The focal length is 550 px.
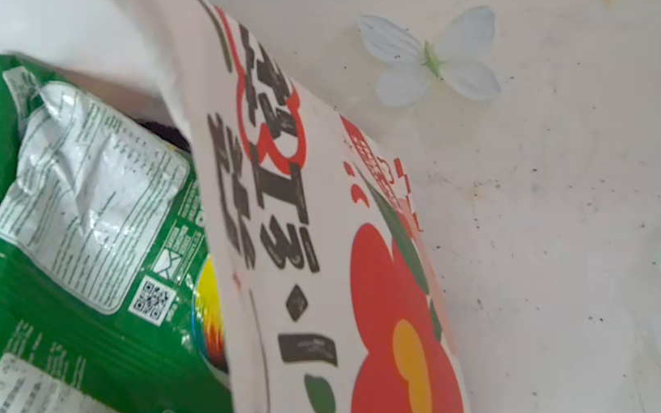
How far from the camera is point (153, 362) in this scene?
0.532ft

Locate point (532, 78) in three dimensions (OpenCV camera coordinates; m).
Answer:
(0.144, -0.089, 0.418)

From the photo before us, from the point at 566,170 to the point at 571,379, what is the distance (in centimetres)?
12.5

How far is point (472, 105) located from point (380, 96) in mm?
66

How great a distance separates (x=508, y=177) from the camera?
15.48 inches

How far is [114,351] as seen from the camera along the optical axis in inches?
6.18

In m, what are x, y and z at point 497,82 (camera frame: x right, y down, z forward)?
(0.119, -0.087, 0.418)

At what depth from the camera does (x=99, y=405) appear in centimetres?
15.3

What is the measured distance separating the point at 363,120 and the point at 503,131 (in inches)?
3.82

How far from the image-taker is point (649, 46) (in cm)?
42.5

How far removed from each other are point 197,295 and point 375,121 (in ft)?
0.877

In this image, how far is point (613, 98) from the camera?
0.411 m

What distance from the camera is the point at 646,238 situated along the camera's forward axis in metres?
0.378

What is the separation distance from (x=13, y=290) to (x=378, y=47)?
0.345 meters

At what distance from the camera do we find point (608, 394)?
0.348 meters

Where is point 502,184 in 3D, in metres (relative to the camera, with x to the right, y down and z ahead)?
(0.112, -0.016, 0.391)

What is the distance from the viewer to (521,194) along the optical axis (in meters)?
0.389
